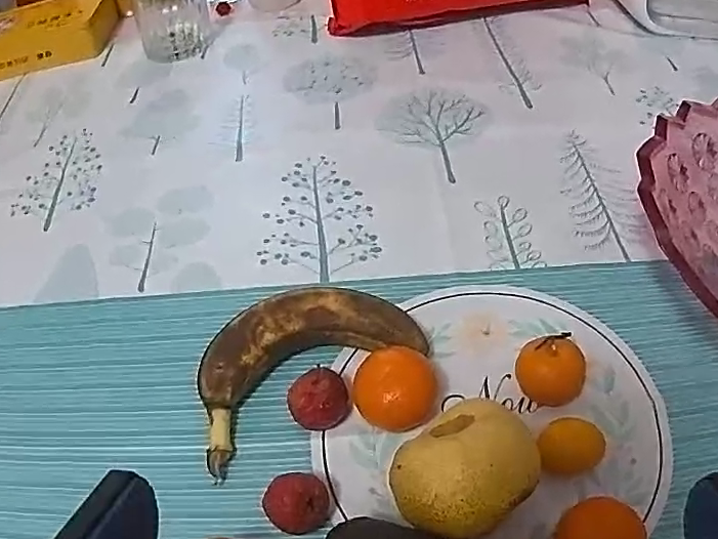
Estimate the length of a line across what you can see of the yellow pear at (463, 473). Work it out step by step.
Real span ≈ 6.9 cm
Edge pixels: (406, 518), (526, 425)
Span in the image = sqrt((526 - 406)^2 + (518 - 425)^2) = 152 px
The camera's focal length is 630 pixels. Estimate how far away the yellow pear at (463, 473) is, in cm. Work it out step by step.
Depth = focal length * real span / span in the image = 630 * 6.9 / 152 = 28.6 cm
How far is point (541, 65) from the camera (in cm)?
57.9
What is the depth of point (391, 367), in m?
0.329
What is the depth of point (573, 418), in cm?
32.3
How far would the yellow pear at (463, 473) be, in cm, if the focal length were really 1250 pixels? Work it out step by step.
Depth = focal length * real span / span in the image = 1250 * 6.9 / 152 = 56.7 cm
